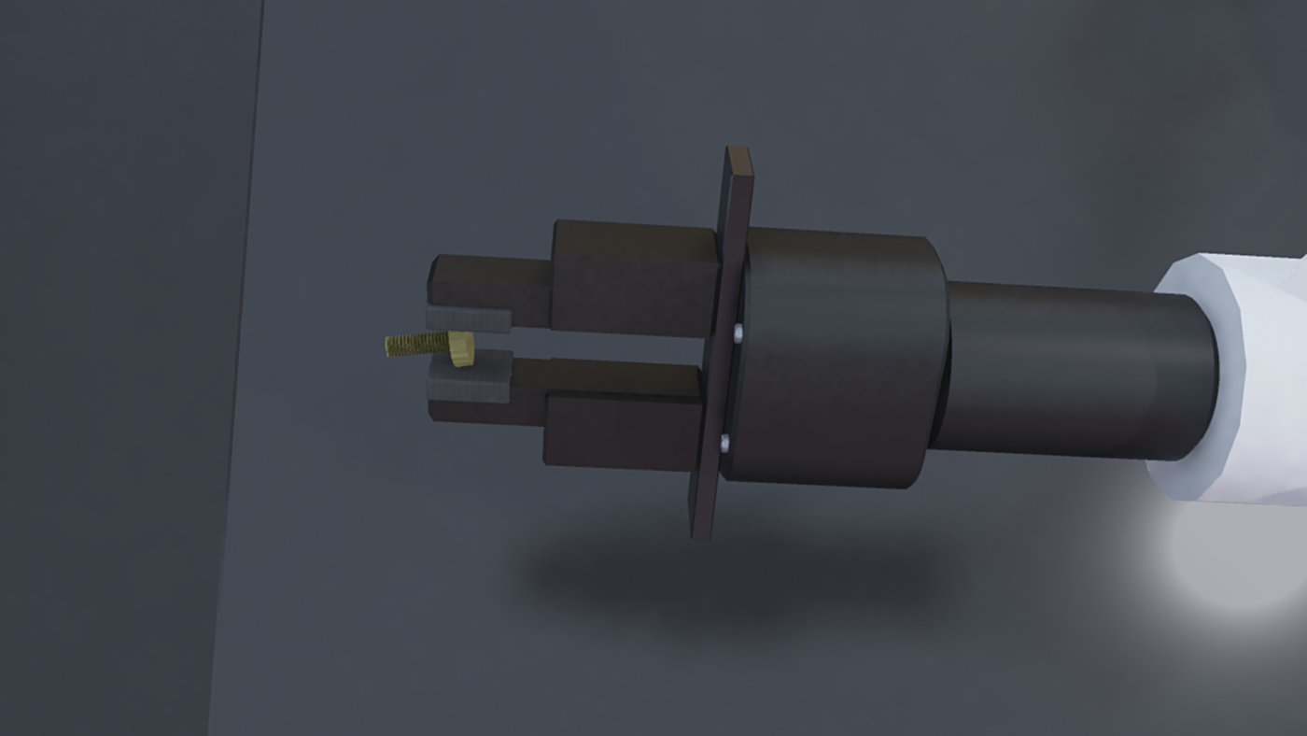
Query: Camera-to-surface at 686,540 range? Round it.
Result: Around 53 cm.
Query: Tell me the depth offset from the bolt at 434,344 to the surface at 339,395. Round it.
Result: It's 18 cm farther away.
Query: I'd like the distance from the camera to the surface at 1228,361. Round it.
Result: Its depth is about 36 cm.
Query: Report the depth value at the surface at 1156,464. Round it.
Result: It's 40 cm away.
Query: Determine whether the surface at 778,728 or the surface at 1173,461 is closer to the camera.
Result: That would be the surface at 1173,461.
Query: How far back from the lens is the surface at 70,585? Round it.
Result: It's roughly 128 cm from the lens.
